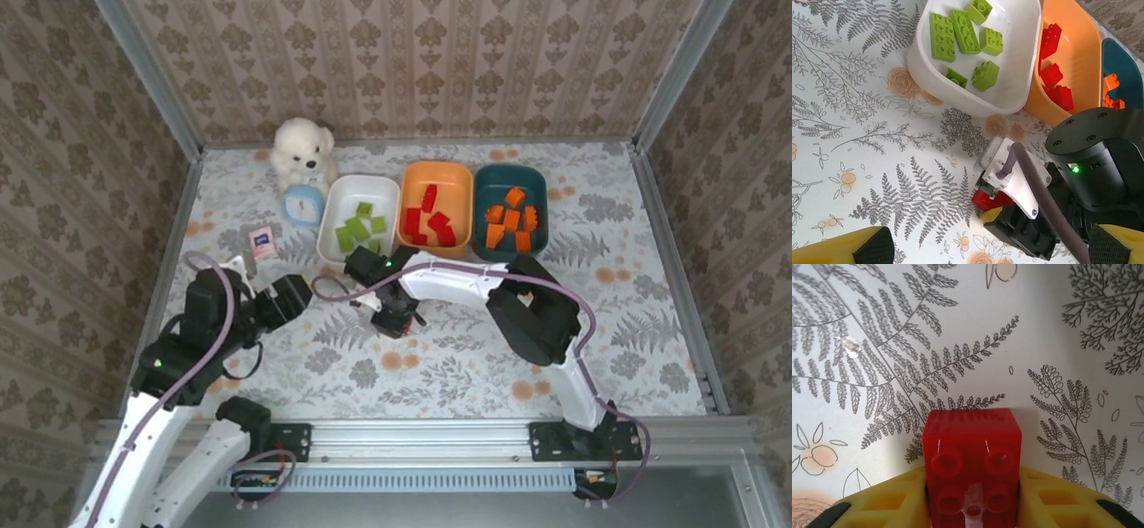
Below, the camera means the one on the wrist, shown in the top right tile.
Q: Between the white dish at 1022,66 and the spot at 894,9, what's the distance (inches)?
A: About 7.3 in apart.
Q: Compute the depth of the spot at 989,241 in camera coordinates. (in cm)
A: Roughly 34.5 cm.
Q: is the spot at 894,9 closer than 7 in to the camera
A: No.
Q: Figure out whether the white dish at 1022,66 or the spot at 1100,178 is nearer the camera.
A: The spot at 1100,178 sits closer.
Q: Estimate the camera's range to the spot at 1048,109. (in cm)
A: It's 39.5 cm away.
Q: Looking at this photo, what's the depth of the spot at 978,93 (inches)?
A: I'd say 15.4 in.
